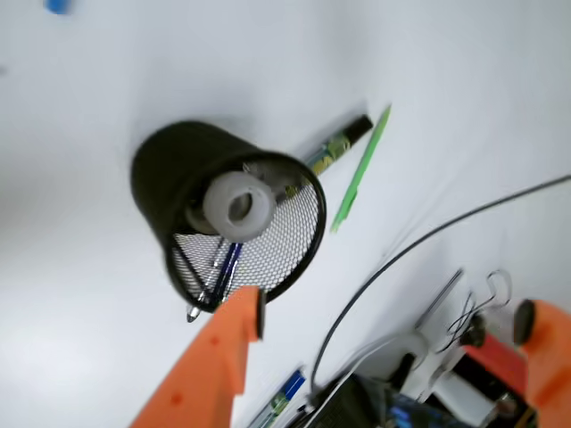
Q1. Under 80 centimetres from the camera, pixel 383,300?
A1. Yes.

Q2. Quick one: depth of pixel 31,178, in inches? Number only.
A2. 6.9

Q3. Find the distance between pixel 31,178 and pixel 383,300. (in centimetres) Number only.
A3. 47.3

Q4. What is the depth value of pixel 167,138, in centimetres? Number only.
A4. 18.9

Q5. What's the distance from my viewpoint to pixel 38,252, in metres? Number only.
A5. 0.194

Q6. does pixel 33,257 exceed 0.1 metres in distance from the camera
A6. Yes.

